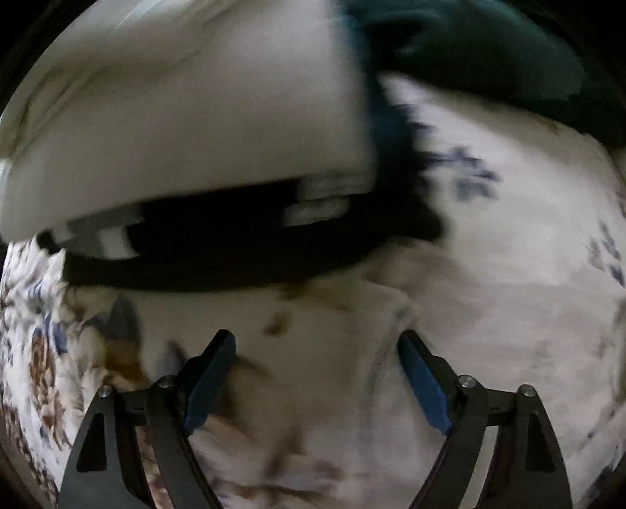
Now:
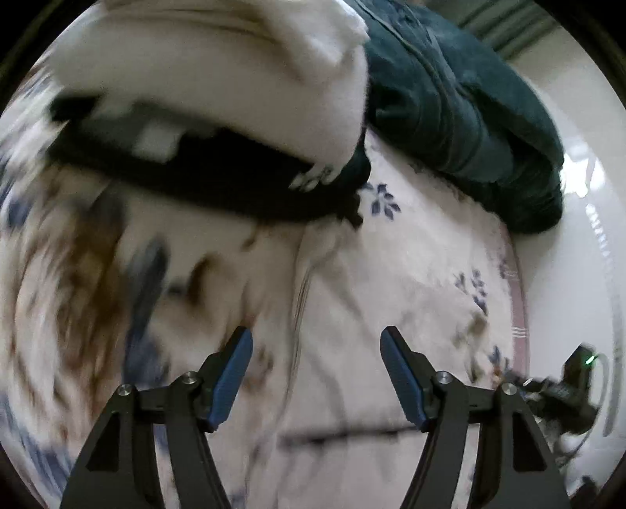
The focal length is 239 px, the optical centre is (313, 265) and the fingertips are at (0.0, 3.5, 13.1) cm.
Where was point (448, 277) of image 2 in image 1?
[582, 254]
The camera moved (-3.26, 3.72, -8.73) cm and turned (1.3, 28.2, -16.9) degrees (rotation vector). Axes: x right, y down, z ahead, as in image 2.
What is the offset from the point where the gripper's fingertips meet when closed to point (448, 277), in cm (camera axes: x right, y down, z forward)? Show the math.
Same point in image 1: (582, 254)
Lens distortion: too large to triangulate
Depth ≈ 28.2 cm
Right of the camera ≈ 18.0 cm
Down from the camera ≈ 1.6 cm
From the fingertips = (right, down, depth) - fingertips = (18.0, 1.6, 28.2) - (0.0, 3.5, 13.1) = (18.0, -1.9, 15.1) cm
Between the fingers? no
